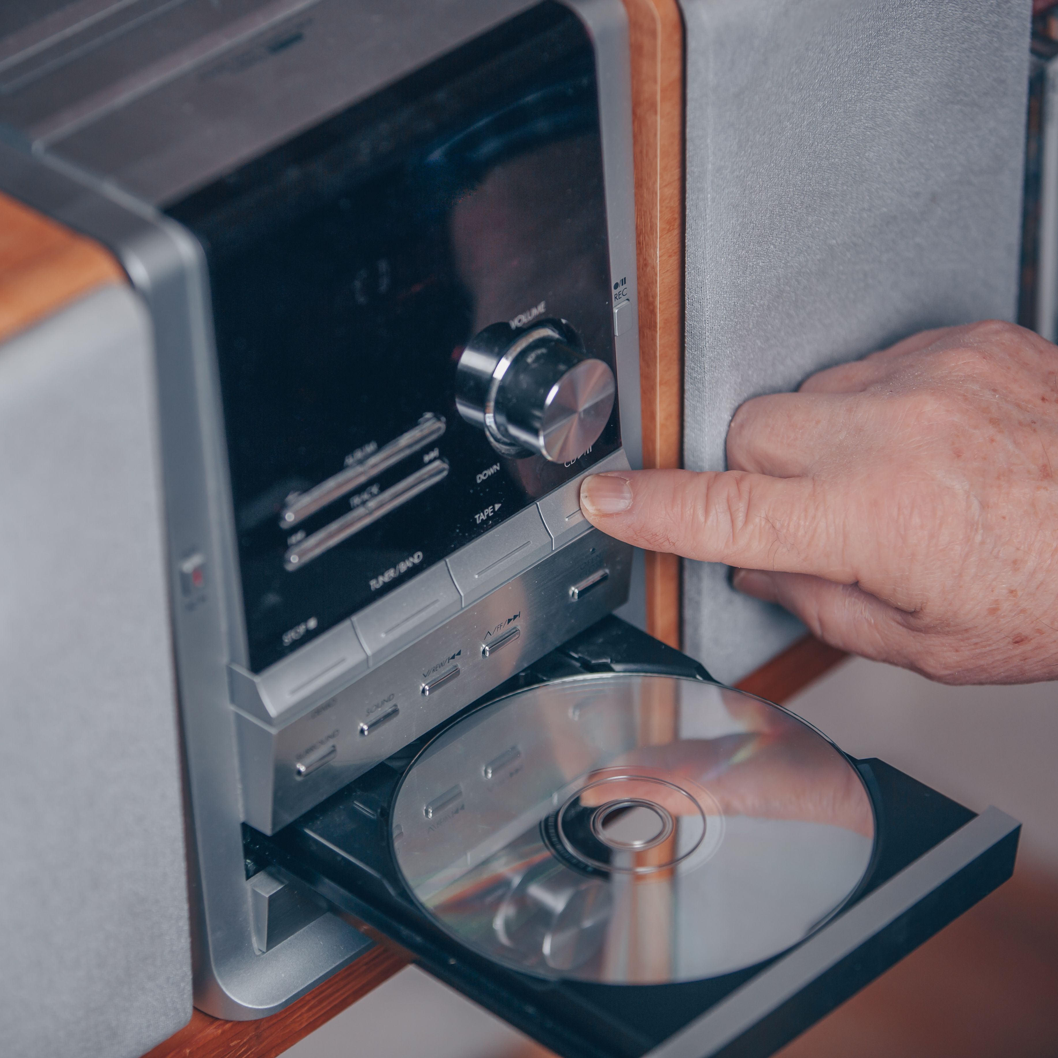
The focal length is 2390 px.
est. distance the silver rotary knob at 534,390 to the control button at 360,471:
5.1 cm
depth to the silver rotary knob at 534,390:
61.5 cm
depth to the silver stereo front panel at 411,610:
62.5 cm
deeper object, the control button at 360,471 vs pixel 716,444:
Pixel 716,444
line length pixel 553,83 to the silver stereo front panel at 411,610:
14.1 cm
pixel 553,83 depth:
61.0 cm
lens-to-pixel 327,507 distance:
59.5 cm
